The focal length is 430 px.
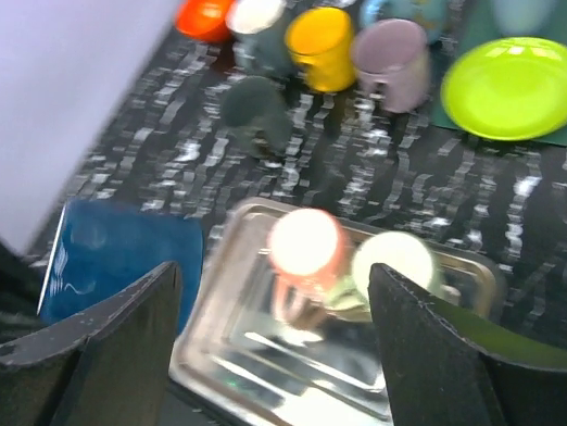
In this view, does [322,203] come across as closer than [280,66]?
Yes

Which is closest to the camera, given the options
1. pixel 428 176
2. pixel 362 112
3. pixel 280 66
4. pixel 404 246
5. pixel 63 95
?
pixel 404 246

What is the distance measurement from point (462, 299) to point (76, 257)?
14.71 inches

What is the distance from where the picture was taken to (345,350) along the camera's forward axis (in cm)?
46.8

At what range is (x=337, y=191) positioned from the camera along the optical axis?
0.56m

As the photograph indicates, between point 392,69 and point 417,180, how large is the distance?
5.38 inches

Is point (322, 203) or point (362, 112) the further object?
point (362, 112)

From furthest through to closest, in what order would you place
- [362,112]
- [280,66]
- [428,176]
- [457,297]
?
1. [280,66]
2. [362,112]
3. [428,176]
4. [457,297]

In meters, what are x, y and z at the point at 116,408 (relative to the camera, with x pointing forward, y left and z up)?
(0.091, 0.036, -0.042)

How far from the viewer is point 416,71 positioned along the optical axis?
0.51 meters

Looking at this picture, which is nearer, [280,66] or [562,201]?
[562,201]

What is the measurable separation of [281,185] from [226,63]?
0.29 metres

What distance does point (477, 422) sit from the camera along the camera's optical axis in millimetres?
68

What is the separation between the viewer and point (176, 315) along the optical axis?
143 mm

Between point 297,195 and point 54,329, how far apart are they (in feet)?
1.63

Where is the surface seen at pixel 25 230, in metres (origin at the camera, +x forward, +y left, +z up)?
(0.770, 0.474, -0.033)

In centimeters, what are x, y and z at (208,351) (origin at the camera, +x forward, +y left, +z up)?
(53.0, 9.5, -17.4)

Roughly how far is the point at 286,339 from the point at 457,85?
0.38 m

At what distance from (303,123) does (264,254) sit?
20.6 centimetres

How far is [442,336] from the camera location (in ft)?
0.28

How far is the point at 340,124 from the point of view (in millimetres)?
601

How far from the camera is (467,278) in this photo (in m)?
0.45

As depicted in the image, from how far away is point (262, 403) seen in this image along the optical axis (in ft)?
1.57
